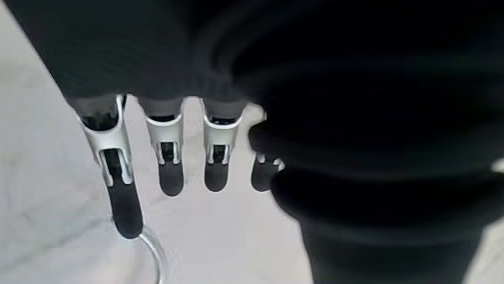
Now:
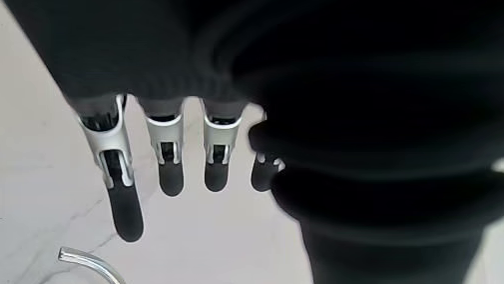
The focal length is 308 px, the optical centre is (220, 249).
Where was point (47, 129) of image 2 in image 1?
hidden
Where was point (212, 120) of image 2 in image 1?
on the gripper
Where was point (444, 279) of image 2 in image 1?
on the gripper
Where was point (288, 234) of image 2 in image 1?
hidden
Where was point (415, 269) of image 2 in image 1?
on the gripper
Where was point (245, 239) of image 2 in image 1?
[288, 231]
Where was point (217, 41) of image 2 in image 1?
on the gripper
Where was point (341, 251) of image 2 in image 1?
on the gripper
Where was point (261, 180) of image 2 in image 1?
on the gripper
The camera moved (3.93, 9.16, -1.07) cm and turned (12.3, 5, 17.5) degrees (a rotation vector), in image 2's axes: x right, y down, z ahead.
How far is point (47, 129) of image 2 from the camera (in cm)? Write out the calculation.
Match in image 1: hidden, so can't triangulate
Depth by eye: about 54.3 cm
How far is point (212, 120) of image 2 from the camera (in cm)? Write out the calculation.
Match in image 1: it moves with the camera, so can't triangulate
Depth by eye: about 13.5 cm
